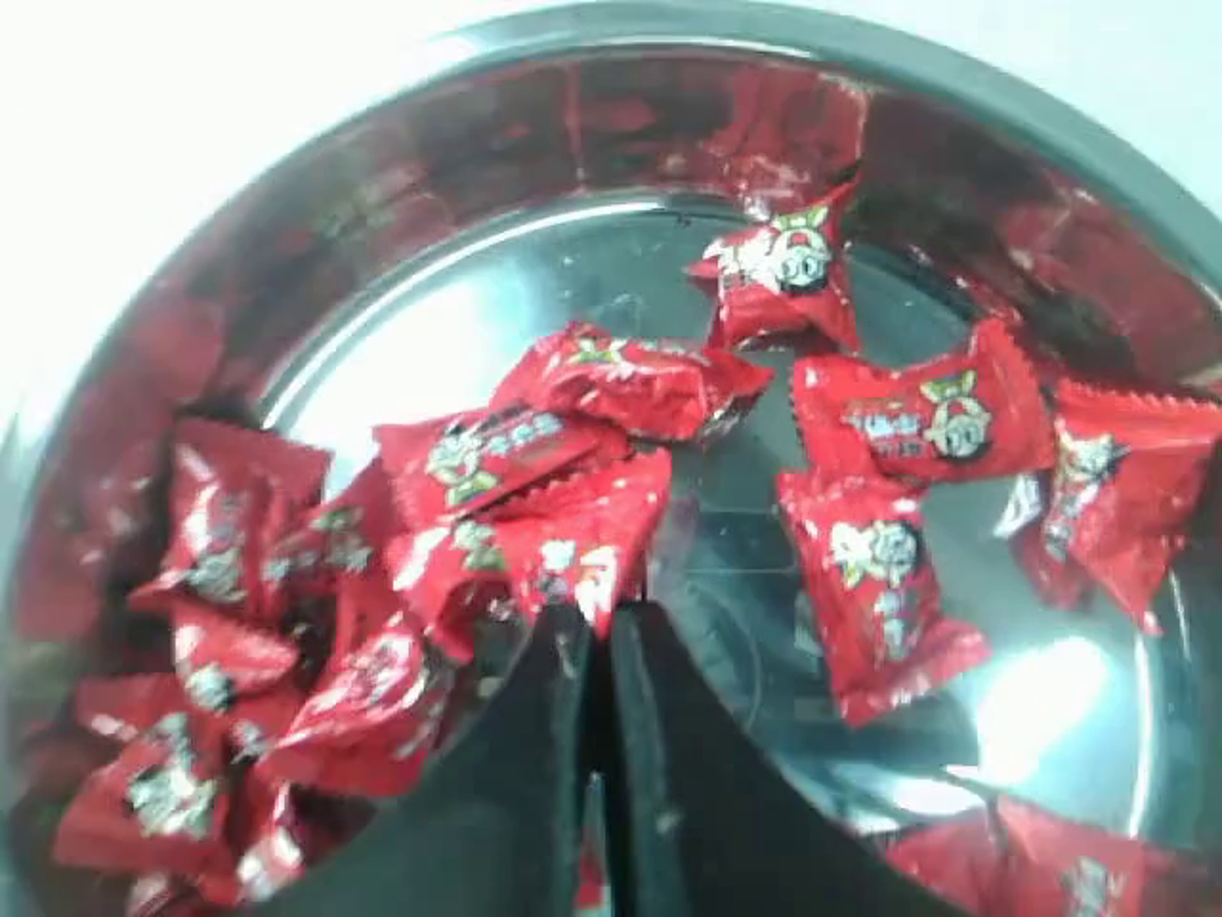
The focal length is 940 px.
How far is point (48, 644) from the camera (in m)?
0.167
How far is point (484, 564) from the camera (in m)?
0.161
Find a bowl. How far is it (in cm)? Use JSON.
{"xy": [541, 186], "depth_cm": 18.3}
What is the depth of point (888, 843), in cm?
16.7
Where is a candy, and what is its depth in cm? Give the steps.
Position in the image: (663, 390)
Opposite edges: (520, 361), (746, 406)
Apparent size = √((746 - 520)² + (406 - 361)²) = 230 px
True size ≈ 4.4 cm
Distance from the camera = focal length × true size / apparent size = 940 × 4.4 / 230 = 18.0 cm
